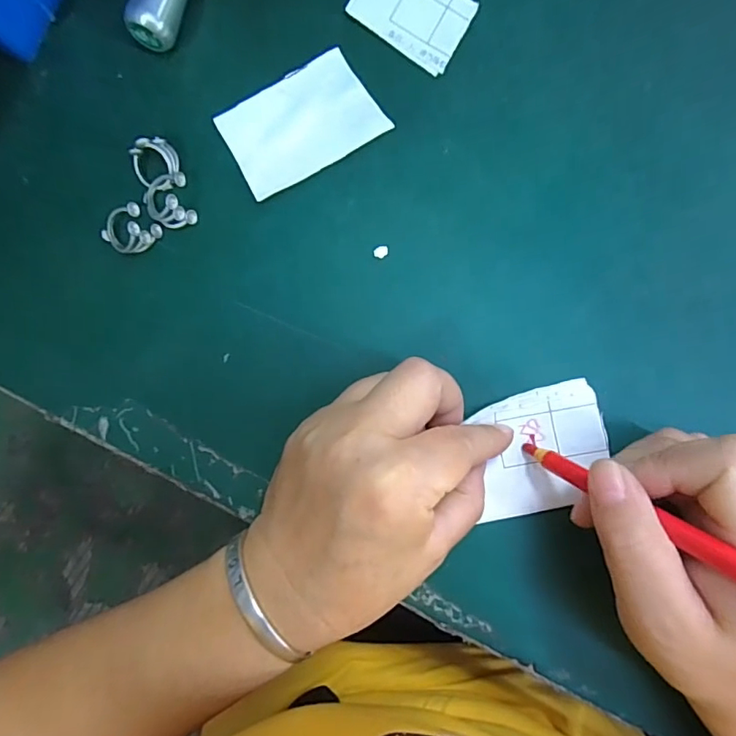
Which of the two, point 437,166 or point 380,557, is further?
point 437,166

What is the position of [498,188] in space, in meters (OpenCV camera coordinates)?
(0.063, -0.087, 0.242)

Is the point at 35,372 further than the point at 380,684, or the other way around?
the point at 380,684

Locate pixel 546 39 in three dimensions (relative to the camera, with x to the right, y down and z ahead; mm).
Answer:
(88, -163, 247)

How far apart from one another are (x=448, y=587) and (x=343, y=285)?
149 millimetres

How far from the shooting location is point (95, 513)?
38.68 inches

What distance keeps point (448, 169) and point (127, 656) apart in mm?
248

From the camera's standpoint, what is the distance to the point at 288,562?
0.607 feet

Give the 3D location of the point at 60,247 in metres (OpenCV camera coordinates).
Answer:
(-0.147, -0.058, 0.240)

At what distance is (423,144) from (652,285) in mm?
130

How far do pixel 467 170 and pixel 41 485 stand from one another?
1.055 metres

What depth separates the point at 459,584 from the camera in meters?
0.229

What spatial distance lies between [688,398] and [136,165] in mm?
286

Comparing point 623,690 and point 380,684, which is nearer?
point 623,690

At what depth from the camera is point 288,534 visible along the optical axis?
189mm

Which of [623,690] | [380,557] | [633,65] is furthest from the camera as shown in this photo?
[633,65]

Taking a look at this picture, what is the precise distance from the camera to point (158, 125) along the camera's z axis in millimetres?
245

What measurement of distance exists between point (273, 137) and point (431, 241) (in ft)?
0.301

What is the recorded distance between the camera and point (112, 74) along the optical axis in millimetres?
245

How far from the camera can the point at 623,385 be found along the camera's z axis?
0.237m

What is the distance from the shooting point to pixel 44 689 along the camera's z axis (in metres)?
0.188

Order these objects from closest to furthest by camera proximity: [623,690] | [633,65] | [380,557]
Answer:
1. [380,557]
2. [623,690]
3. [633,65]

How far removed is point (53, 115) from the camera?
0.245 metres
